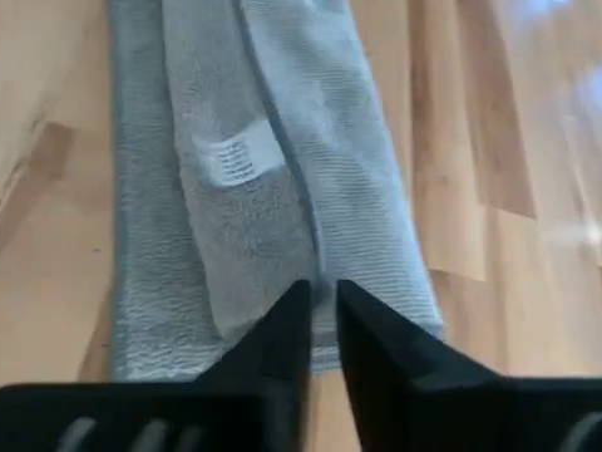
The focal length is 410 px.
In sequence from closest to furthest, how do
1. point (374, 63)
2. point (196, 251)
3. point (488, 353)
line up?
point (196, 251)
point (488, 353)
point (374, 63)

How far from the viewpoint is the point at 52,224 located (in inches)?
5.87

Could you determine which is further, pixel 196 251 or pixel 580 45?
pixel 580 45

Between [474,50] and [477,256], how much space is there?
0.566 feet

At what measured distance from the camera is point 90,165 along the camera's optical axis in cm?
16.4

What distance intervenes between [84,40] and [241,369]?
0.192 m

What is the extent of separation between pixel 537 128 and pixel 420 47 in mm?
101

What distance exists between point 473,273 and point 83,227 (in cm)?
18.6

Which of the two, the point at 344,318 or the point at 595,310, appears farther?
the point at 595,310

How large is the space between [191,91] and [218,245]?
0.081 m

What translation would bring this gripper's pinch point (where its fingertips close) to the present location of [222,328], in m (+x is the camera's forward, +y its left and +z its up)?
(0.045, 0.036, -0.020)

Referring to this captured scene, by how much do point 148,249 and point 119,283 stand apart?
1.7 cm

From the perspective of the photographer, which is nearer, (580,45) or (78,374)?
(78,374)

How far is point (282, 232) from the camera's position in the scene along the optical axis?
0.167 metres

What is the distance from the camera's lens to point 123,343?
14.1 centimetres

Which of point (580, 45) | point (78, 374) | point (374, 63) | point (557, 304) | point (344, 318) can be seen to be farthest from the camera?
point (580, 45)

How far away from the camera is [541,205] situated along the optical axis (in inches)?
10.20

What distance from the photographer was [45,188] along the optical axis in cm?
15.3

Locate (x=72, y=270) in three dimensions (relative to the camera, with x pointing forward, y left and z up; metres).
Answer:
(0.145, 0.084, -0.016)

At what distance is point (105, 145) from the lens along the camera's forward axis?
17.0 centimetres

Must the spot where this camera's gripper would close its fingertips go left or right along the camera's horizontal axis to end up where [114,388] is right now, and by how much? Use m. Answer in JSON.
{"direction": "left", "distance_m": 0.022}

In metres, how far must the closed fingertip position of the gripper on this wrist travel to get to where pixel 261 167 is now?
0.086

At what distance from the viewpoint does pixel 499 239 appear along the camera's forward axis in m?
0.233

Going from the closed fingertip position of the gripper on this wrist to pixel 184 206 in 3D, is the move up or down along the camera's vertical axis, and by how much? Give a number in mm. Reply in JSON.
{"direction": "up", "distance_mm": 27}

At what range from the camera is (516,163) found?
26.7 centimetres

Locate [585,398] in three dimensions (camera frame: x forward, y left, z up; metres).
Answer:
(0.035, -0.024, -0.015)

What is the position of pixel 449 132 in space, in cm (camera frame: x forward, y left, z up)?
(25.6, -9.2, 5.8)
